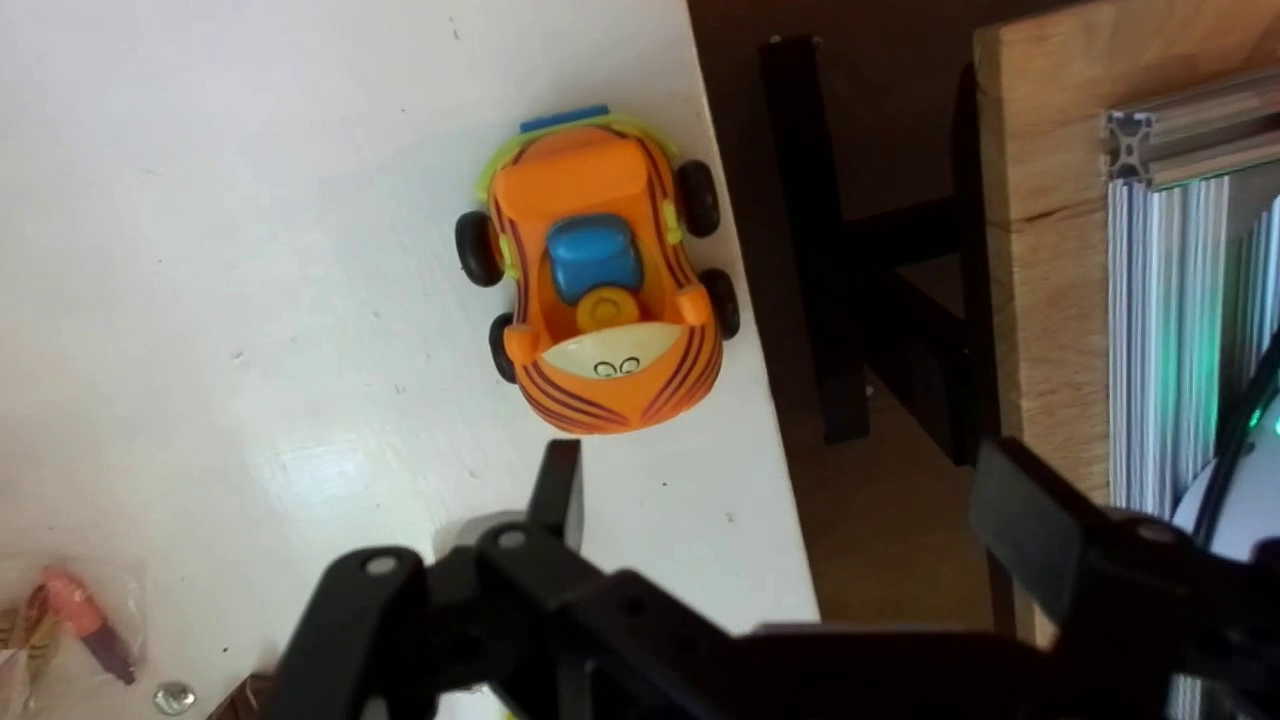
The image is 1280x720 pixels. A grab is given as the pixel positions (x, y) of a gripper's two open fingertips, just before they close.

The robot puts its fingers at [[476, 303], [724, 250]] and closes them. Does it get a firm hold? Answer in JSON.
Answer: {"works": true}

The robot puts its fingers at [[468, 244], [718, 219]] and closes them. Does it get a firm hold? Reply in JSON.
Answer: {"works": true}

